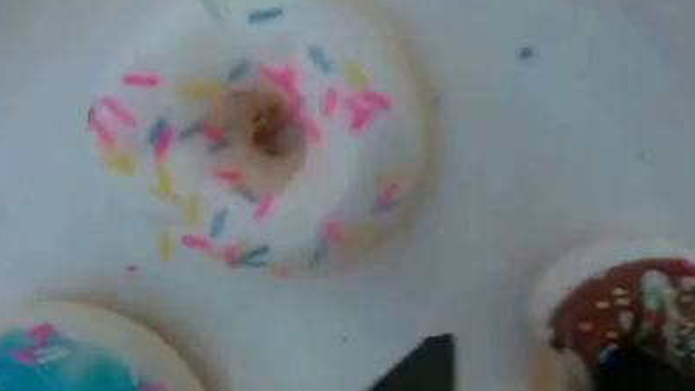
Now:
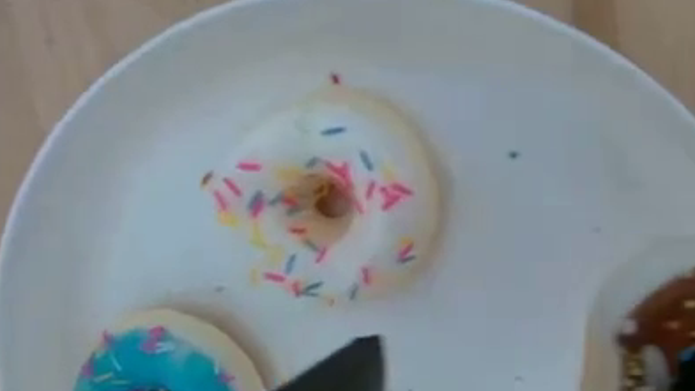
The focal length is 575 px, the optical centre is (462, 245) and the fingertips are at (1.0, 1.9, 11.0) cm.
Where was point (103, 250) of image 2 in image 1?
out of view
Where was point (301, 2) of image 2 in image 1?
out of view
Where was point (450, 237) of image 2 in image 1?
[445, 172]
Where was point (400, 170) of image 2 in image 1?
[371, 71]
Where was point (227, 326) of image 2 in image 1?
[145, 317]
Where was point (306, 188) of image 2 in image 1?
[236, 114]
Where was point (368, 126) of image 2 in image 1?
[318, 5]
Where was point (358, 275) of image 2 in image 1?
[319, 232]
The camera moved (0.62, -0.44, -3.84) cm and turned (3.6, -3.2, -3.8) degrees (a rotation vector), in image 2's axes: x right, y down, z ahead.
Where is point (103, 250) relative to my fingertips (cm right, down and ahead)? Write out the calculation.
Match in image 1: out of view, so can't triangulate
Depth ≈ 14.5 cm
Right of the camera = (x − centre x) × depth / focal length = (103 − 462) × 14.5 / 575 = -9.1 cm
Down from the camera = (y − centre y) × depth / focal length = (250 − 245) × 14.5 / 575 = 0.1 cm
From the fingertips = (right, down, depth) − fingertips = (-9.1, 0.1, 14.5) − (1.0, 1.9, 11.0) = (-10.1, -1.8, 3.5) cm
If I closed now, would that point be between the fingertips? no
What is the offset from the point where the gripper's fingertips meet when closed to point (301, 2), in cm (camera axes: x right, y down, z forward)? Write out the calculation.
Match in image 1: out of view, so can't triangulate
Depth ≈ 11.7 cm
Right of the camera = (x − centre x) × depth / focal length = (301 − 462) × 11.7 / 575 = -3.3 cm
Down from the camera = (y − centre y) × depth / focal length = (2 − 245) × 11.7 / 575 = -4.9 cm
From the fingertips = (right, down, depth) − fingertips = (-3.3, -4.9, 11.7) − (1.0, 1.9, 11.0) = (-4.3, -6.8, 0.7) cm
If I closed now, would that point be between the fingertips? no
